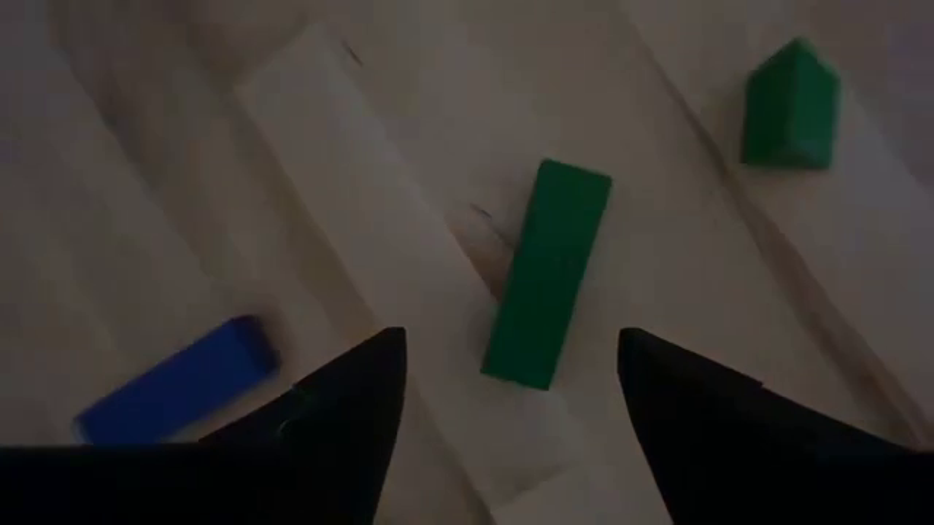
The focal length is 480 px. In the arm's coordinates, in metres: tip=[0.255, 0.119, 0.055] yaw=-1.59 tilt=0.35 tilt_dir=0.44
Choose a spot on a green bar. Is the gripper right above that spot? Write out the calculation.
Green bar: pixel (545, 273)
Where the gripper would land: (526, 313)
Error right in the image ≈ 0.006 m
Error up in the image ≈ 0.013 m
Image right, in the arm's axes = (cos(yaw), sin(yaw)) = (cos(-1.59), sin(-1.59)) = (-0.019, -1.000)
Image up, in the arm's axes = (-sin(yaw), cos(yaw)) = (1.000, -0.019)
Move = error right × image right + error up × image up = 0.006 × (-0.019, -1.000) + 0.013 × (1.000, -0.019) = (0.013, -0.006) m
Goal = tip + move = (0.255, 0.119) + (0.013, -0.006) = (0.268, 0.113) m
Length of the move = √(0.013² + (-0.006)²) = 0.014 m
Lined up (within 0.02 m)? 0.014 < 0.02, so yes
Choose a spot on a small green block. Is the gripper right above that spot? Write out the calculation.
Small green block: pixel (790, 101)
Where the gripper would land: (526, 313)
Error right in the image ≈ 0.081 m
Error up in the image ≈ 0.068 m
Image right, in the arm's axes = (cos(yaw), sin(yaw)) = (cos(-1.59), sin(-1.59)) = (-0.019, -1.000)
Image up, in the arm's axes = (-sin(yaw), cos(yaw)) = (1.000, -0.019)
Move = error right × image right + error up × image up = 0.081 × (-0.019, -1.000) + 0.068 × (1.000, -0.019) = (0.066, -0.082) m
Goal = tip + move = (0.255, 0.119) + (0.066, -0.082) = (0.321, 0.037) m
Length of the move = √(0.066² + (-0.082)²) = 0.105 m
Lined up (within 0.02 m)? 0.105 ≥ 0.02, so no
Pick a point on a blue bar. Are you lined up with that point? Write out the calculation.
Blue bar: pixel (180, 381)
Where the gripper would land: (526, 313)
Error right in the image ≈ -0.127 m
Error up in the image ≈ -0.029 m
Image right, in the arm's axes = (cos(yaw), sin(yaw)) = (cos(-1.59), sin(-1.59)) = (-0.019, -1.000)
Image up, in the arm's axes = (-sin(yaw), cos(yaw)) = (1.000, -0.019)
Move = error right × image right + error up × image up = -0.127 × (-0.019, -1.000) + (-0.029) × (1.000, -0.019) = (-0.027, 0.128) m
Goal = tip + move = (0.255, 0.119) + (-0.027, 0.128) = (0.228, 0.247) m
Length of the move = √((-0.027)² + 0.128²) = 0.131 m
Lined up (within 0.02 m)? 0.131 ≥ 0.02, so no
